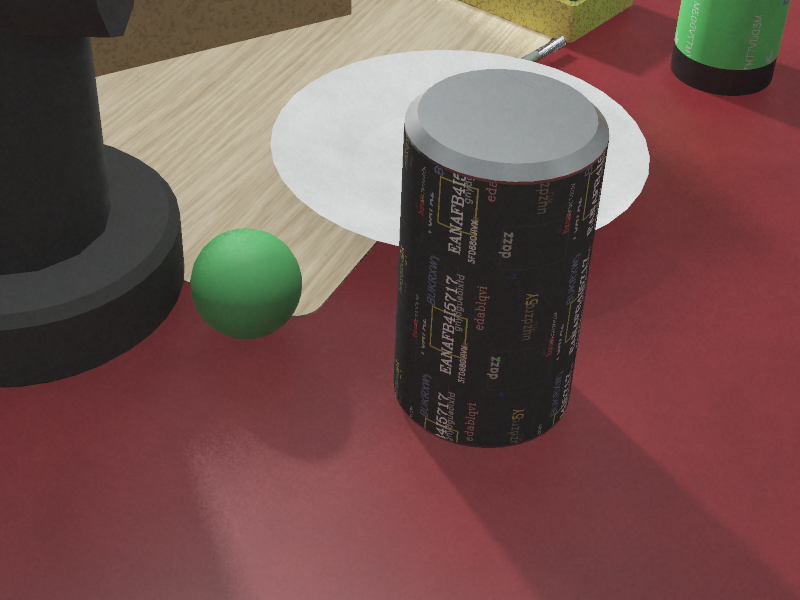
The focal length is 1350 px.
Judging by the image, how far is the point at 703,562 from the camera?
448mm

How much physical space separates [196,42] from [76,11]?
280mm

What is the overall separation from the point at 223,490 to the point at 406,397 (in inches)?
2.89

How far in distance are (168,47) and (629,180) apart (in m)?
0.253

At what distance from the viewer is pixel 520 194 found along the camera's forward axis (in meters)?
0.412

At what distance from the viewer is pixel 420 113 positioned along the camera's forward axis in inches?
16.96

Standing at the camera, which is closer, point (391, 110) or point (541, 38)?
point (391, 110)

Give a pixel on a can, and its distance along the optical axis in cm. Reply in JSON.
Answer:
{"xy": [494, 253], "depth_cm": 42.7}

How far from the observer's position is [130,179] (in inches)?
21.58

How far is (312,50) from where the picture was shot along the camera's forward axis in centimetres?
70.9

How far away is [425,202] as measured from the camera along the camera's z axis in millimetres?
429

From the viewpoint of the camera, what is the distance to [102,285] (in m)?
0.494

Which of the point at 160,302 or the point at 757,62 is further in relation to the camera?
the point at 757,62

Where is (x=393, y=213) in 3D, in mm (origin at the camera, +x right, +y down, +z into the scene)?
(-3, -38, 587)

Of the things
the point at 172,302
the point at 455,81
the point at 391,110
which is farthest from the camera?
the point at 391,110

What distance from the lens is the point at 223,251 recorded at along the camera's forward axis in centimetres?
50.3

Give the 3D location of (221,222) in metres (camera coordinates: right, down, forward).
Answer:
(-0.078, -0.034, 0.587)

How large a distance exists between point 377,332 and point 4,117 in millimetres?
165
